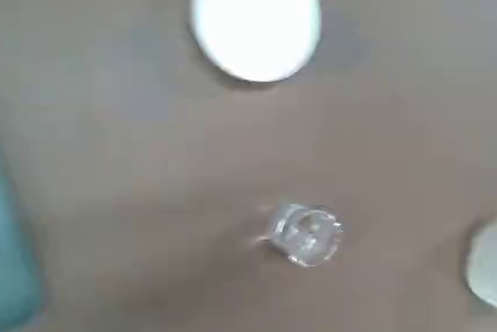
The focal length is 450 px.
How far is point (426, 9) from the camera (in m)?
0.535
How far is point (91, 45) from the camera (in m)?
0.420
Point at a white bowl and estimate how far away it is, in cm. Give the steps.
Position in the image: (257, 16)
Edges: (191, 14), (320, 14)
Size in the image = 320 - 191 = 129 px
Physical size ≈ 12.9 cm
Distance from the camera = focal length · physical size / size in the image = 450 · 12.9 / 129 = 45.0 cm
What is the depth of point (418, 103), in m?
0.554
